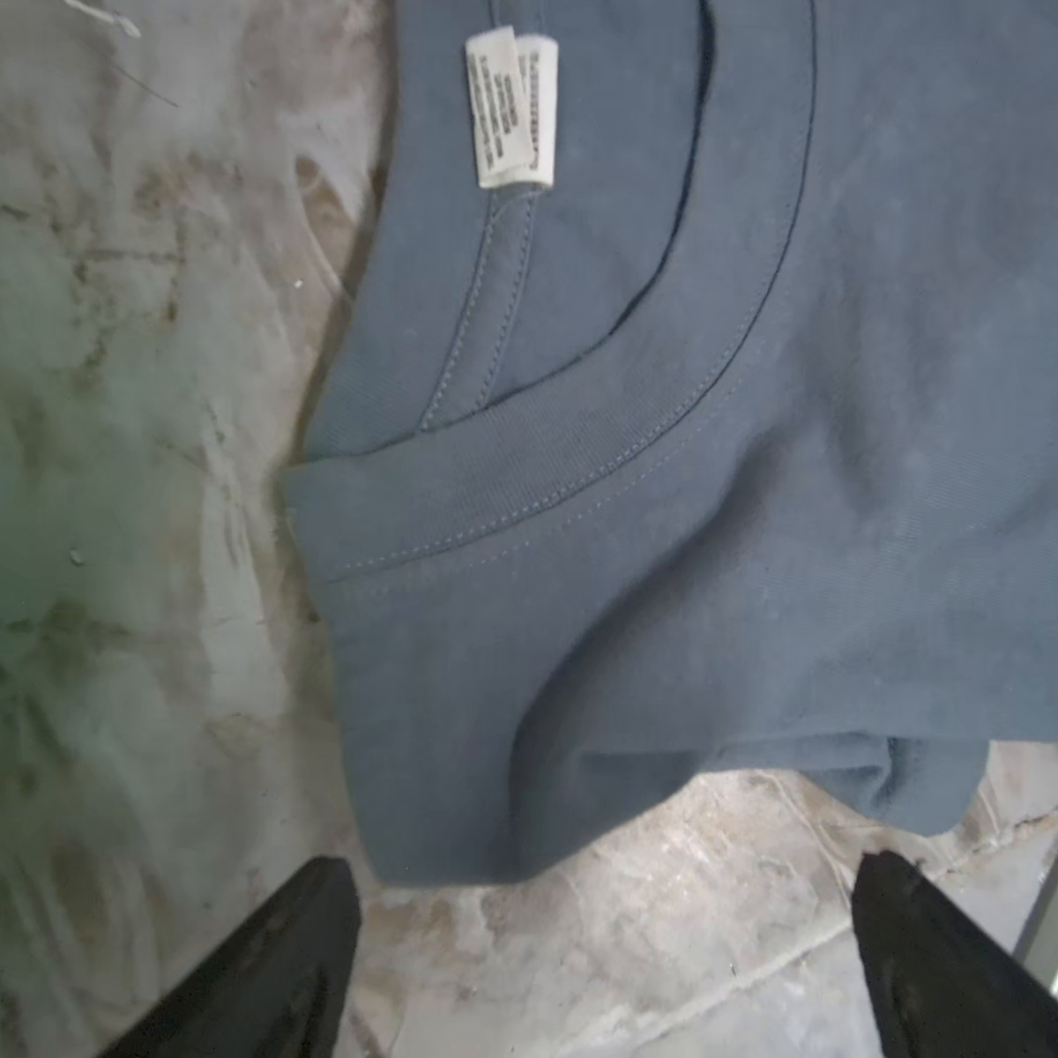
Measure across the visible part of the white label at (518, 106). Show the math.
Actual size ~ 1.9 cm
Edges: (471, 108), (556, 106)
Apparent size = sqrt((556 - 471)**2 + (108 - 106)**2) = 85 px
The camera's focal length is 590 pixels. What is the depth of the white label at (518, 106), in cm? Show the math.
Depth = focal length * actual size / apparent size = 590 * 1.9 / 85 = 13.2 cm
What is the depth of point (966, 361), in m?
0.129
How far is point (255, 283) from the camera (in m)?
0.133
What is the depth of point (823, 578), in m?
0.130
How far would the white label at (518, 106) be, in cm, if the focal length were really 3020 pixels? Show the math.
Depth = focal length * actual size / apparent size = 3020 * 1.9 / 85 = 67.5 cm
